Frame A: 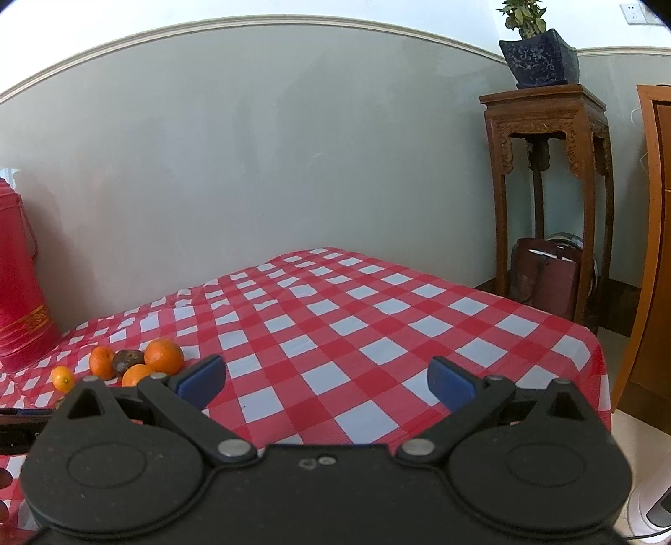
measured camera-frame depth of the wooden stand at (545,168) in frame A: 807 millimetres
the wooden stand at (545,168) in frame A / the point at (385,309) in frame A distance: 915 millimetres
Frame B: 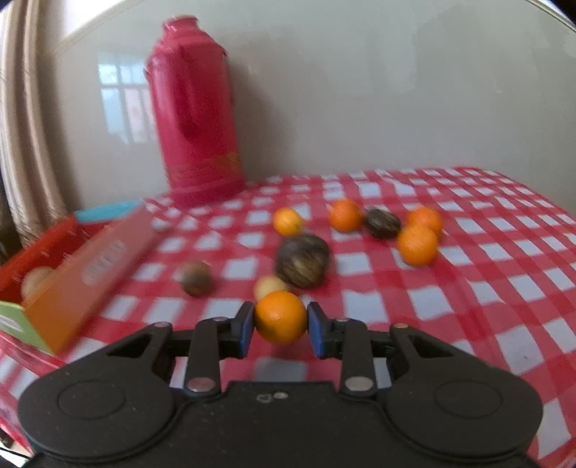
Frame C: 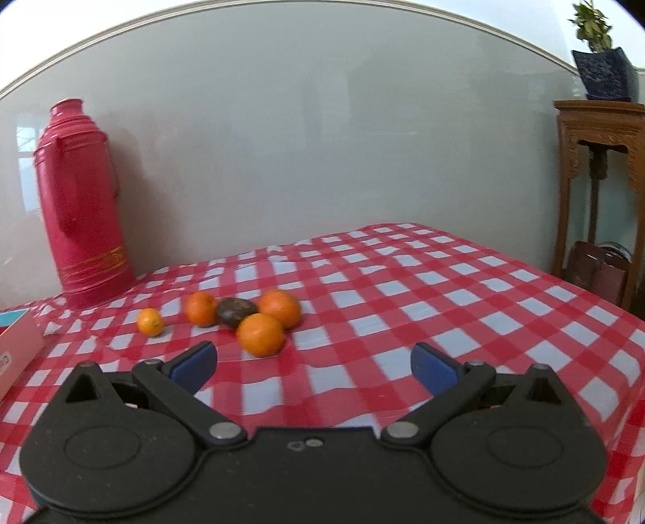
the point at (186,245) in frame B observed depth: 331 millimetres
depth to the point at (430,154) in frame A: 756 millimetres
